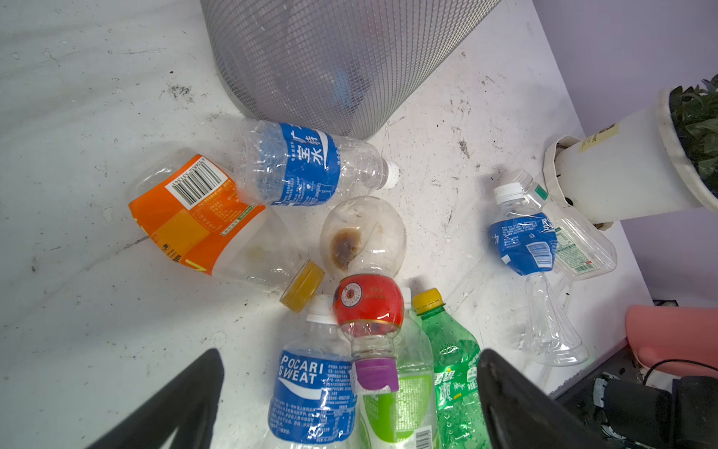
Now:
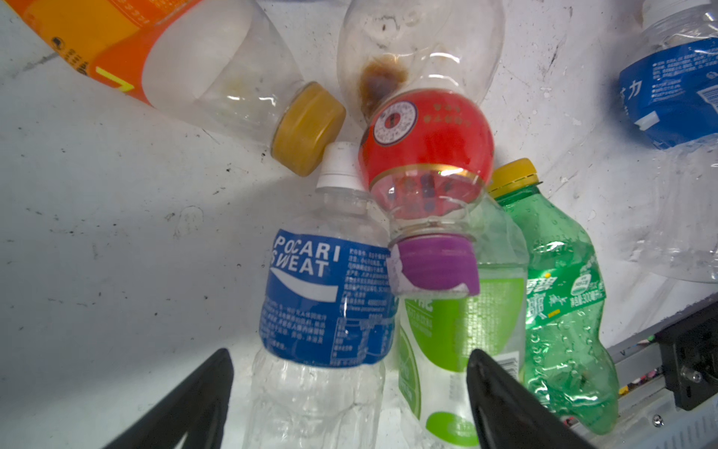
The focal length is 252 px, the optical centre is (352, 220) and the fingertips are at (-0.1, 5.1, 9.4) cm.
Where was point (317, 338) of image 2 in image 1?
[309, 424]
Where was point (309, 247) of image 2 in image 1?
[305, 365]
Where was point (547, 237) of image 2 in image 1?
[448, 343]
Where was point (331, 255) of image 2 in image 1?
[318, 369]
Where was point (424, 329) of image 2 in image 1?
[374, 413]
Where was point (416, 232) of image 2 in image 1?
[364, 356]
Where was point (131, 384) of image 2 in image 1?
out of view
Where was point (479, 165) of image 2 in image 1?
[395, 315]
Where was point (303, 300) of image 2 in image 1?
[301, 399]
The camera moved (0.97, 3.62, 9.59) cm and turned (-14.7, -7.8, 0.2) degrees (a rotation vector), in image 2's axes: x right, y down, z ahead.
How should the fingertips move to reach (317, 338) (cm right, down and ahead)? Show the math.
In image 1: (309, 424)
Lens distortion: small
With the camera's turn undone = (309, 424) rotated by (14.7, 7.8, -0.2) degrees = (348, 332)
Shift in x = 348 - 317 = 31 px
Pixels from centre = 348 - 352 = -4 px
Depth = (focal length * move right - pixels from centre * move ahead) / shift = (252 * 0.97 - (-4) * 9.59) / 31 = (244.44 - (-38.36)) / 31 = 282.8 / 31 = 9.1 cm
Right of the camera ~ -1.3 cm
Down from the camera ~ 4.0 cm
Offset = (right, down, depth) - fingertips = (-1.3, 4.0, 9.1) - (-0.1, 5.1, 9.4) = (-1.2, -1.1, -0.3) cm
Between the fingers? maybe
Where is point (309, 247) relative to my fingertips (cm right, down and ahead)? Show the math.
In image 1: (305, 365)
Lens distortion: small, but non-square pixels can throw off triangulation
Depth ~ 10.2 cm
Right of the camera = (x - centre x) * depth / focal length = (309 - 352) * 10.2 / 252 = -1.7 cm
Down from the camera = (y - centre y) * depth / focal length = (247 - 220) * 10.2 / 252 = 1.1 cm
Offset = (right, down, depth) - fingertips = (-1.7, 1.1, 10.2) - (-0.1, 5.1, 9.4) = (-1.6, -4.0, 0.8) cm
Between the fingers? no
